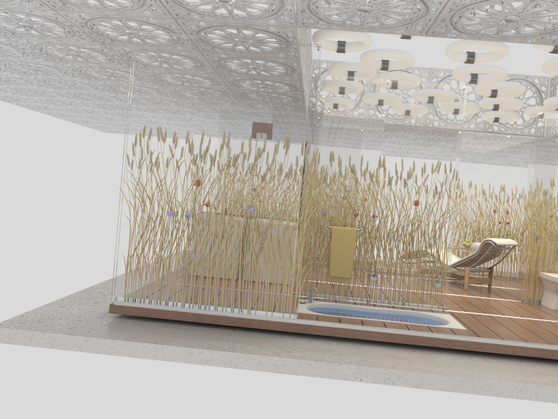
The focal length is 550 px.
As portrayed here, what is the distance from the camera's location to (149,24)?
564cm

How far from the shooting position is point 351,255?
249 inches

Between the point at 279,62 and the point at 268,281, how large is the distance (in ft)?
6.80

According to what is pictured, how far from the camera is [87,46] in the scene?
683cm

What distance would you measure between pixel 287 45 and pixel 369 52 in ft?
6.95

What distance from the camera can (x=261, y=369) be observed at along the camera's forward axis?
455 cm

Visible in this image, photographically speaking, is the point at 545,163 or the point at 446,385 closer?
the point at 446,385

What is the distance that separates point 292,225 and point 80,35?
3.46 m

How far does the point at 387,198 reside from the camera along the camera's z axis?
635cm

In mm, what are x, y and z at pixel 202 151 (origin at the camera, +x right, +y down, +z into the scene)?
(-731, -554, 5229)

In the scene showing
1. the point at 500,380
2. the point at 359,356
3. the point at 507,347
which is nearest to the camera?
the point at 500,380

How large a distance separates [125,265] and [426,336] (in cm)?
294

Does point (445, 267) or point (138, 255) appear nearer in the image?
point (138, 255)

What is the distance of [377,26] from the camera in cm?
503

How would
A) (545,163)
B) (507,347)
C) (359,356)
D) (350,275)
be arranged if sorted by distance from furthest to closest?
(545,163), (350,275), (507,347), (359,356)

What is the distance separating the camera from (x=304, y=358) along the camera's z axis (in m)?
4.59

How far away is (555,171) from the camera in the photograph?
24.4 ft

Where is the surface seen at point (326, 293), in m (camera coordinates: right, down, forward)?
(0.56, 0.98, 6.43)

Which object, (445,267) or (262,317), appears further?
(445,267)

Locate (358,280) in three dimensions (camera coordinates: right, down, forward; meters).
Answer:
(0.93, 0.82, 6.40)

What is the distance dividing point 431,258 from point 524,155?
471cm

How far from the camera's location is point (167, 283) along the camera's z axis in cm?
528

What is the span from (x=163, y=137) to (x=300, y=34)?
1.93 m
